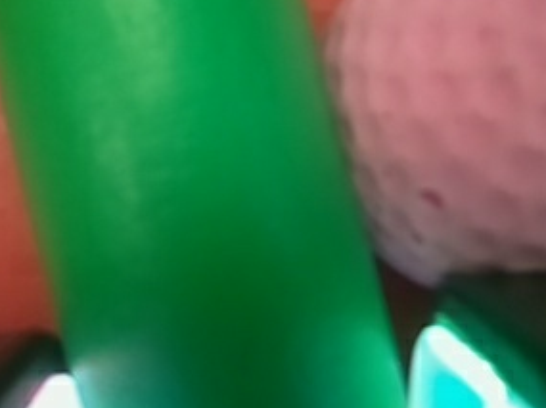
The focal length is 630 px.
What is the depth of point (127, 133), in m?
0.046
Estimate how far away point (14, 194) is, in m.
0.072
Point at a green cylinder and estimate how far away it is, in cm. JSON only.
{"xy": [204, 246], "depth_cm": 4.6}
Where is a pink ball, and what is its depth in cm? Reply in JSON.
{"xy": [545, 62], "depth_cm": 4.7}
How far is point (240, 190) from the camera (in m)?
0.047
